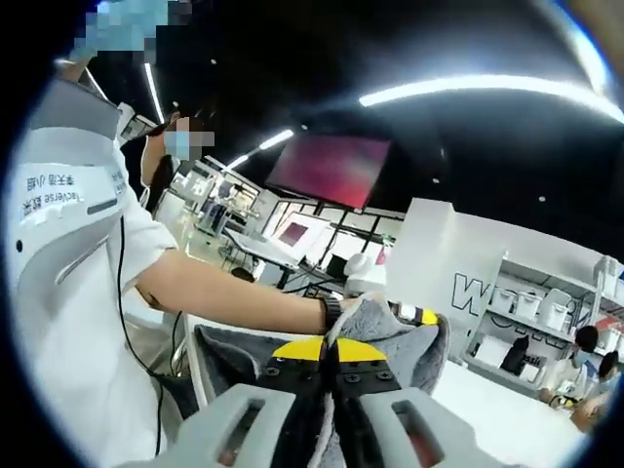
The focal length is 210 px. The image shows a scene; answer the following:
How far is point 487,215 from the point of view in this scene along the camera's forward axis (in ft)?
7.922

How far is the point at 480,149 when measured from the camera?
66.52 inches

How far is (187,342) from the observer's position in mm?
234

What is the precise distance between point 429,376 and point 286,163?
42.79 inches

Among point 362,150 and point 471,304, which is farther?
point 471,304

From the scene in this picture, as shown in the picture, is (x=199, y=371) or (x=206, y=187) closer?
(x=199, y=371)

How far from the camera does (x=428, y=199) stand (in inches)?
115.67

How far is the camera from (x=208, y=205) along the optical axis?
5334mm

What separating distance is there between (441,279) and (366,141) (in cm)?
244.5

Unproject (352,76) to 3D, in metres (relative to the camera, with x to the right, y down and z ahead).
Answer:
(0.322, -1.921, 1.764)

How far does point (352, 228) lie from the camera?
4.825 m

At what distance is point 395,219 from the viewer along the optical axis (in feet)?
13.504

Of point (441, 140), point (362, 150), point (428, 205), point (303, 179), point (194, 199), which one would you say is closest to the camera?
point (362, 150)

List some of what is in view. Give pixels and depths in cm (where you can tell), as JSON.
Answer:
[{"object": "reddish screen", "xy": [331, 171], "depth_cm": 86.7}, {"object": "grey towel", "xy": [399, 356]}]

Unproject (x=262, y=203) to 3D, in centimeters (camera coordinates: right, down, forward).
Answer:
(-185.1, -122.2, 591.6)

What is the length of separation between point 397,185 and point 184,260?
11.704 feet

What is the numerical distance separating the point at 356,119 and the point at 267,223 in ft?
14.008

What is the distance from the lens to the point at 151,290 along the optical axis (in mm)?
196
